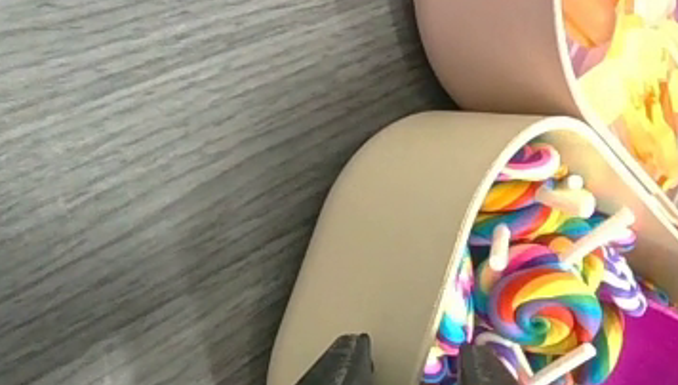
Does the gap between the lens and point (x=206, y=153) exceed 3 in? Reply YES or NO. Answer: YES.
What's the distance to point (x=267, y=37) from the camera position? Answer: 16.6 cm.
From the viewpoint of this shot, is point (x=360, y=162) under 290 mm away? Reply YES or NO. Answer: YES.
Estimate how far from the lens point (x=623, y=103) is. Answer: 23.3 cm.
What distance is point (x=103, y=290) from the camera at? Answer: 14.6 cm.
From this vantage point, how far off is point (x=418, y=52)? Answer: 20.0 cm.
